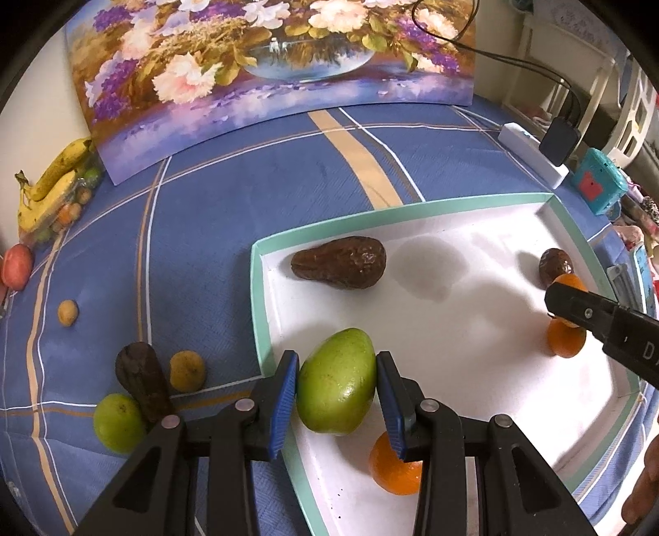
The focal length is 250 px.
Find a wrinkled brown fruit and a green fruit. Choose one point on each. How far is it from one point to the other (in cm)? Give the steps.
Wrinkled brown fruit: pixel (351, 261), depth ≈ 14.2 cm
Green fruit: pixel (337, 378), depth ≈ 9.5 cm
Offset in the image plane ≈ 5.2 cm
Depth offset = 14.2 - 9.5 = 4.7 cm
Total distance = √(offset in the image plane² + depth offset²) = √(5.2² + 4.7²) = 7.0 cm
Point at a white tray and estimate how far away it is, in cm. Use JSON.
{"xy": [456, 306], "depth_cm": 15.4}
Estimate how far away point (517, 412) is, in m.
0.120
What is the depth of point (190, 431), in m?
0.063
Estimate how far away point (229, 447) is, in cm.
5.5
